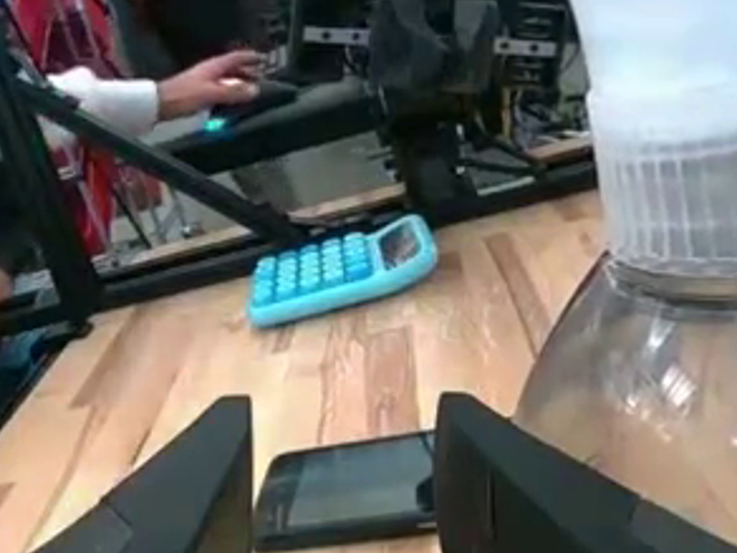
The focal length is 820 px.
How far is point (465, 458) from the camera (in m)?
0.090
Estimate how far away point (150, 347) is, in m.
0.647
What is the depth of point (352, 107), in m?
0.762
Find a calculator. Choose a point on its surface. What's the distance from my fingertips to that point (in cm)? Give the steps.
Where the fingertips would meet: pixel (351, 435), depth ≈ 10.9 cm
Calculator: pixel (352, 268), depth ≈ 62.5 cm
Forward = object depth − fingertip depth = 62.5 − 10.9 = 51.6 cm
Right of the fingertips ≈ 5.0 cm
Down from the fingertips ≈ -3.9 cm
Straight-line distance = √(forward² + right² + down²) = √(51.6² + 5.0² + (-3.9)²) = 52.0 cm
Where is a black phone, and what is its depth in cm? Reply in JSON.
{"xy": [344, 493], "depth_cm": 39.7}
